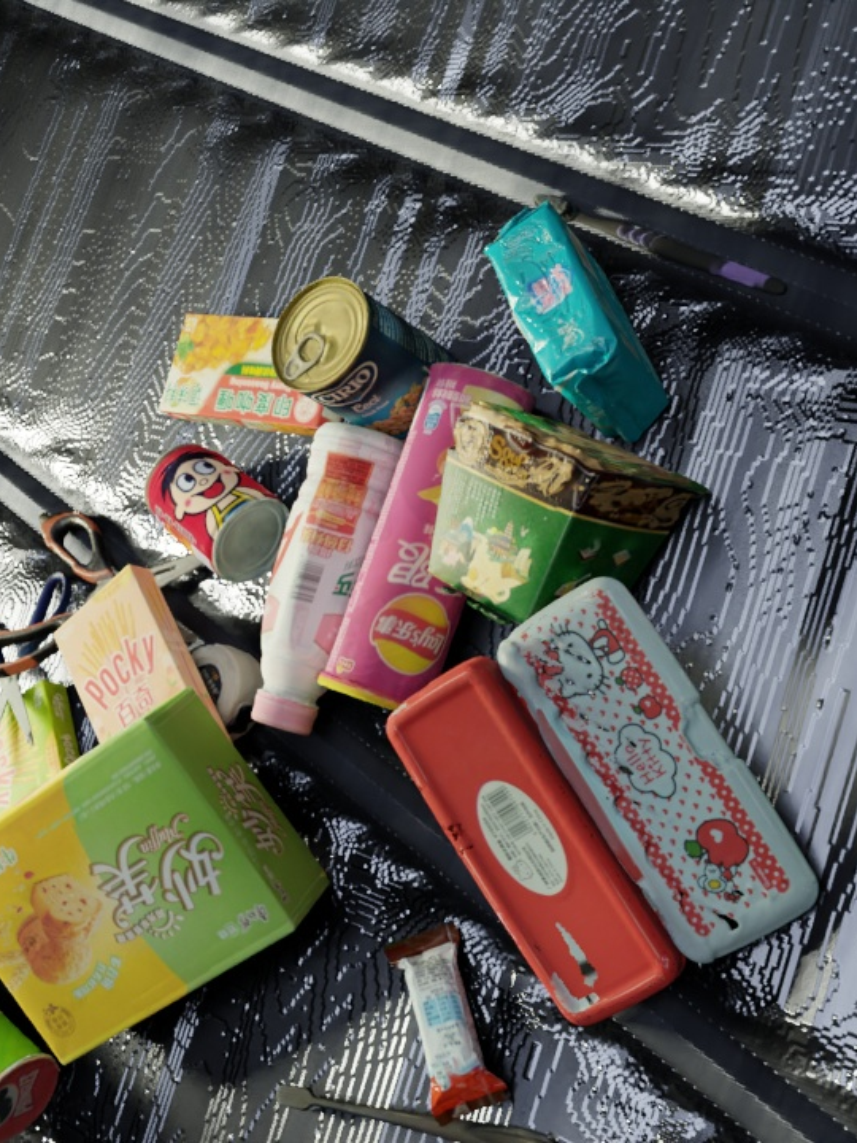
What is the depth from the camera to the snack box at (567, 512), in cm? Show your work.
Edges: (444, 459), (658, 555)
Physical span across the view ≈ 13.4 cm
Span in the image = sqrt((658 - 444)^2 + (555 - 459)^2) = 235 px
Focal length ≈ 1460 px
Distance from the camera = focal length * physical span / span in the image = 1460 * 13.4 / 235 = 83.3 cm
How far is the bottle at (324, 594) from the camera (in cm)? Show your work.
Edges: (363, 428), (266, 726)
Physical span across the view ≈ 20.2 cm
Span in the image = sqrt((363 - 266)^2 + (726 - 428)^2) = 313 px
Distance from the camera = focal length * physical span / span in the image = 1460 * 20.2 / 313 = 94.2 cm
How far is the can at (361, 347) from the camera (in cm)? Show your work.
Edges: (283, 308), (418, 404)
Physical span across the view ≈ 10.5 cm
Span in the image = sqrt((418 - 283)^2 + (404 - 308)^2) = 166 px
Distance from the camera = focal length * physical span / span in the image = 1460 * 10.5 / 166 = 92.3 cm
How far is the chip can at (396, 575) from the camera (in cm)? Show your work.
Edges: (490, 372), (369, 702)
Physical span across the view ≈ 21.5 cm
Span in the image = sqrt((490 - 369)^2 + (702 - 372)^2) = 351 px
Distance from the camera = focal length * physical span / span in the image = 1460 * 21.5 / 351 = 89.4 cm
